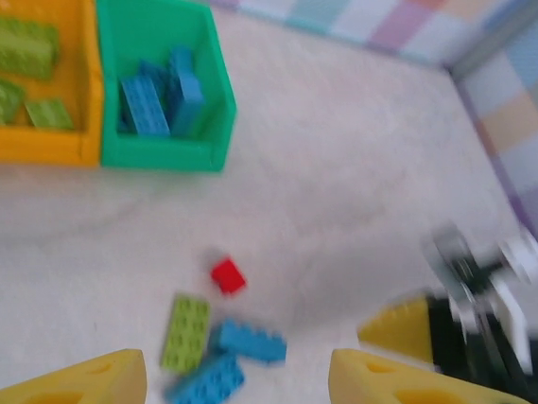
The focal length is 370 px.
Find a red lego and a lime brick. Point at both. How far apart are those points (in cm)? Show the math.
Red lego: pixel (226, 274), depth: about 33.7 cm
Lime brick: pixel (188, 328), depth: about 32.4 cm
Gap across the image: about 5.6 cm
Depth gap = 33.7 - 32.4 = 1.3 cm
Straight-line distance = sqrt(gap across the image^2 + depth gap^2) = sqrt(5.6^2 + 1.3^2) = 5.7 cm
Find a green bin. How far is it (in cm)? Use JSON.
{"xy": [138, 28], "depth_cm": 39.6}
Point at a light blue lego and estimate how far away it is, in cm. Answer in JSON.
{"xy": [200, 393], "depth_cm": 29.2}
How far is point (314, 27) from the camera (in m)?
0.636
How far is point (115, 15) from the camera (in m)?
0.376
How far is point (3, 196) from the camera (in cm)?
31.3
